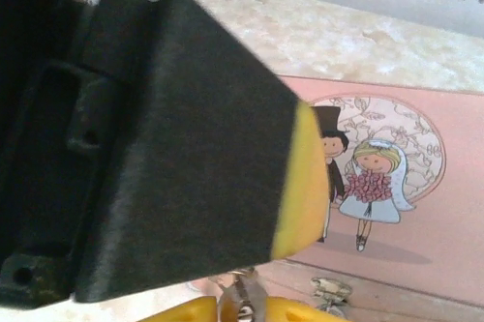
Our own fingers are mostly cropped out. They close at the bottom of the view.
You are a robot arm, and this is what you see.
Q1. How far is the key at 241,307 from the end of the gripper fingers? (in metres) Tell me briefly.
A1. 0.003m.

